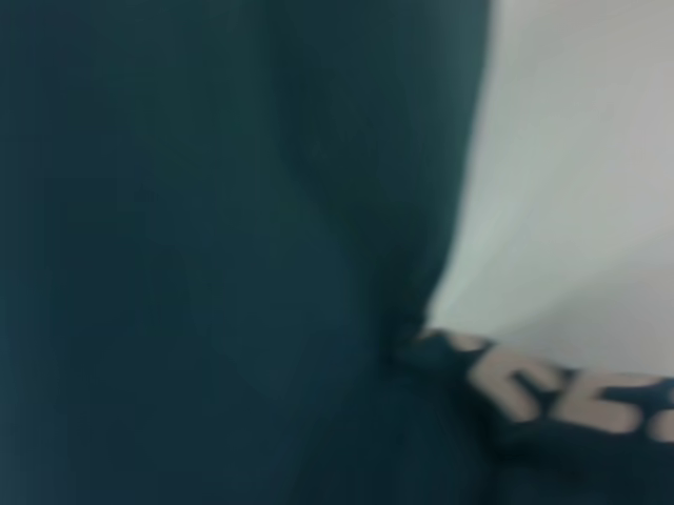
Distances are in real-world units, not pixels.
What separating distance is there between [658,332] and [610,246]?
2.73 inches

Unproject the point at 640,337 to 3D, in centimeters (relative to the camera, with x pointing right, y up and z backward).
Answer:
(13.1, -3.6, -28.4)

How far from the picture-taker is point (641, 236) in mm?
336

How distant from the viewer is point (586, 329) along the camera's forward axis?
0.300 metres

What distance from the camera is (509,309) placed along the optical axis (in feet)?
1.081

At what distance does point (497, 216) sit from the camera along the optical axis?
40.2cm

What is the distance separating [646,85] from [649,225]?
0.167 meters

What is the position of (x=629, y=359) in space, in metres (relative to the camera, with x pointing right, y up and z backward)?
(0.123, -0.045, -0.277)

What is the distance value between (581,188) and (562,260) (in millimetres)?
68

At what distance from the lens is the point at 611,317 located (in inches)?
11.81

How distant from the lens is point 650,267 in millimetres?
316

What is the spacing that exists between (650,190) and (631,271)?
0.230 feet

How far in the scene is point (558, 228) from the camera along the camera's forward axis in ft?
1.209

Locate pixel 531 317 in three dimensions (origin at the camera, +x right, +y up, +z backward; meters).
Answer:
(0.094, -0.031, -0.319)

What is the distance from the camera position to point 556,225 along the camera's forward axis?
1.220 feet

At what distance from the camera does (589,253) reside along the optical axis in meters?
0.342
